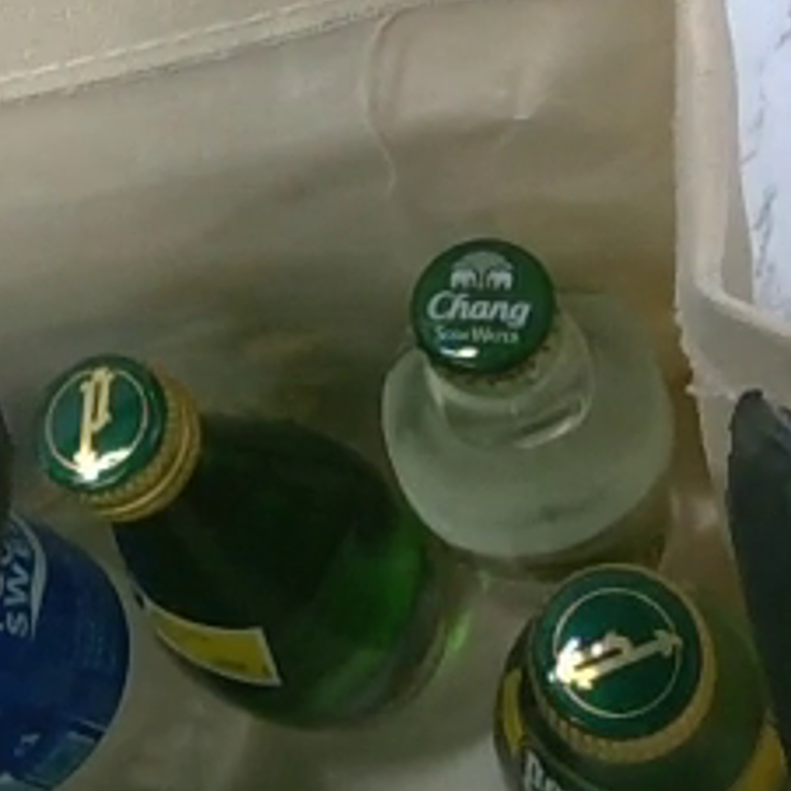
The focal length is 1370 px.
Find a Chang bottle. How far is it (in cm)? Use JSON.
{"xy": [523, 404], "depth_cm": 26.1}
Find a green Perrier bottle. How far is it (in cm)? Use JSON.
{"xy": [274, 558], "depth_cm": 28.6}
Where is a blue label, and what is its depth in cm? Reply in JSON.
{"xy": [57, 638], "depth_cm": 27.6}
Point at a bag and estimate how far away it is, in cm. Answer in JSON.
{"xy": [173, 124], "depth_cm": 21.6}
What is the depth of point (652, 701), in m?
0.200
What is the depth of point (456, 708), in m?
0.377
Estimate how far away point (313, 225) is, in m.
0.247
